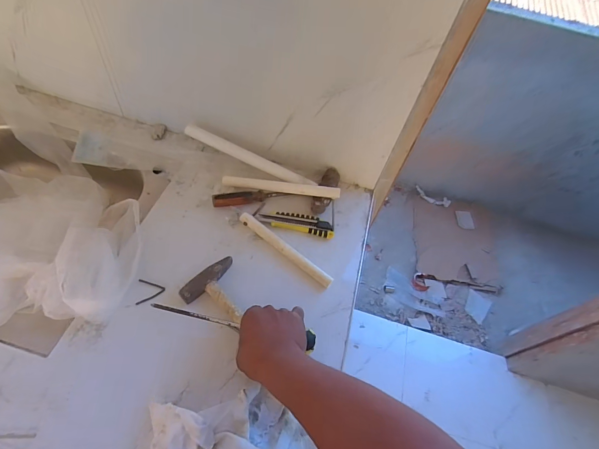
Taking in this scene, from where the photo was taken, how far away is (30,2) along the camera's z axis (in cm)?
59.6

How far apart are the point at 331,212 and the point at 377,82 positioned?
24.6 centimetres

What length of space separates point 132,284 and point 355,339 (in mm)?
1019

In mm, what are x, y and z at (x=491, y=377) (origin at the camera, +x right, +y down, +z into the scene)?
(782, 623, 1304)

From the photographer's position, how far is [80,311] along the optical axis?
46.3 cm

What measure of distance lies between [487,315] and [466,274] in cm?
22.3

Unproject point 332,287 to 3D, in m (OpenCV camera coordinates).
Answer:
(0.059, 0.111, 0.570)

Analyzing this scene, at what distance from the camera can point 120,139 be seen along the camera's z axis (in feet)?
2.266

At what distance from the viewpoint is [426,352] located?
1.332 m

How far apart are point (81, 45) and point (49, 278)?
46.3 cm

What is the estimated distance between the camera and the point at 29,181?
0.636 metres

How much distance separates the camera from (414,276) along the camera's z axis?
1646 mm

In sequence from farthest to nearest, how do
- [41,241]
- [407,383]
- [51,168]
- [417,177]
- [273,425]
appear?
1. [417,177]
2. [407,383]
3. [51,168]
4. [41,241]
5. [273,425]

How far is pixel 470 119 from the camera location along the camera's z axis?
1.759 meters

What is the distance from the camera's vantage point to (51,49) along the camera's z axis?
0.659m

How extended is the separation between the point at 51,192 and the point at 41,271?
251mm

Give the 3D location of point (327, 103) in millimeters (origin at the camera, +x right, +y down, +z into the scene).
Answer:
(52, -221, 585)

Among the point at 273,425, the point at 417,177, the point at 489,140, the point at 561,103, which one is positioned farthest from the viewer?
the point at 417,177

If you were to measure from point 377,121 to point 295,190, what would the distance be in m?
0.198

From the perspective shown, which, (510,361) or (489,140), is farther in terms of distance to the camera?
(489,140)

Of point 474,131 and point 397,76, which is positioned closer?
point 397,76

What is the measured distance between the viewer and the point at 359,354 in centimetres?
129.6
